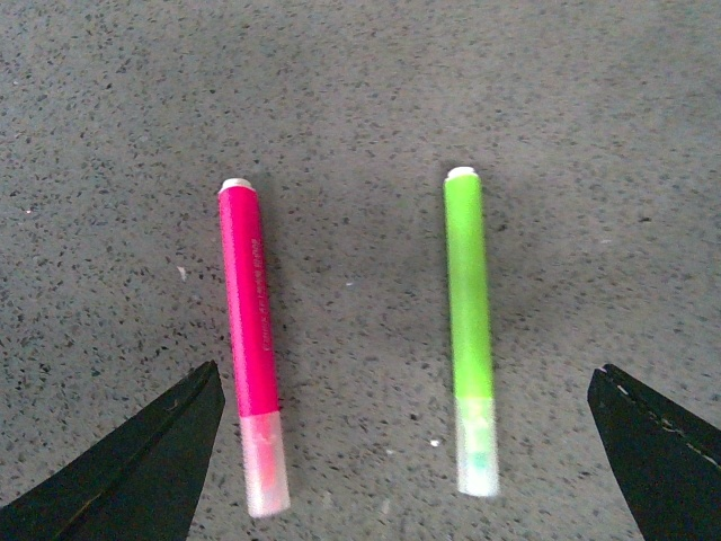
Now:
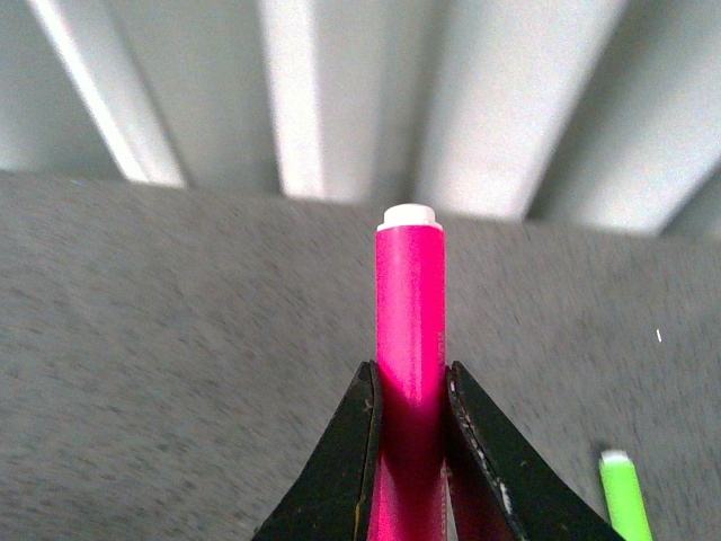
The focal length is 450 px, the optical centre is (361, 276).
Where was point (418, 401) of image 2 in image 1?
moved
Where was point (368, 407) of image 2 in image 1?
on the gripper
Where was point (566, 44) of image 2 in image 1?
out of view
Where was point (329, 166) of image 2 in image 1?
out of view
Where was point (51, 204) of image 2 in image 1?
out of view
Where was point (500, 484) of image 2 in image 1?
on the gripper
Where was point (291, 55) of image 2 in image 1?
out of view
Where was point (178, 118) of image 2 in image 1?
out of view
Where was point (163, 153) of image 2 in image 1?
out of view
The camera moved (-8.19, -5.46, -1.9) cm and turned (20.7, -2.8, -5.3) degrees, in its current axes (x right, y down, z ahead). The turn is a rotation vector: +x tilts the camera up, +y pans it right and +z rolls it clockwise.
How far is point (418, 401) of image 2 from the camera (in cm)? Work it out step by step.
In image 1: it moved, so can't triangulate
Depth ≈ 8.7 cm
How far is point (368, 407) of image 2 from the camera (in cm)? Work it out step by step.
In image 1: it moves with the camera, so can't triangulate
Depth ≈ 8.2 cm
